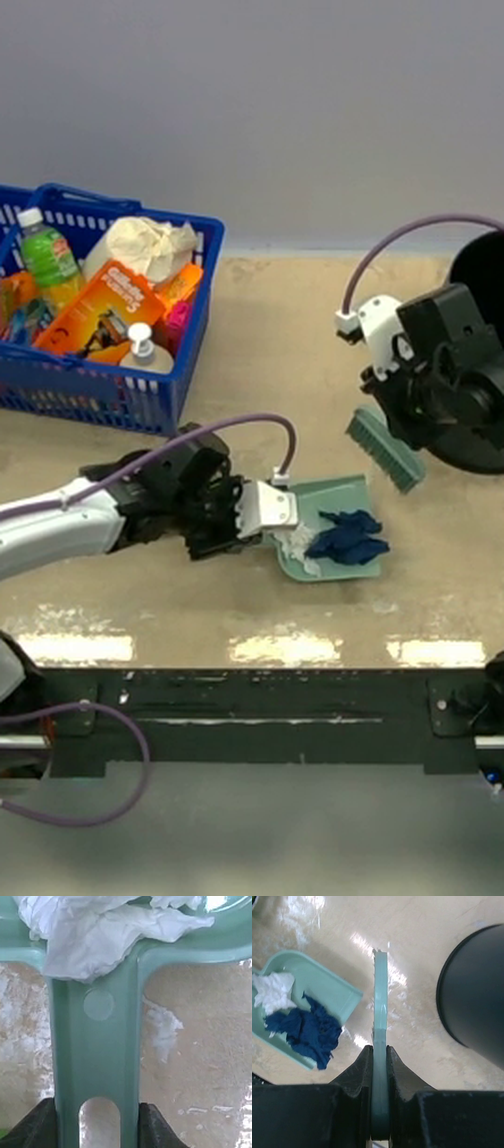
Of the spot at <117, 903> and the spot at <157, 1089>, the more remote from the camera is the spot at <157, 1089>.
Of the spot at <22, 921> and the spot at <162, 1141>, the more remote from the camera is the spot at <22, 921>.
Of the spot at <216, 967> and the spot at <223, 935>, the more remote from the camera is the spot at <216, 967>.
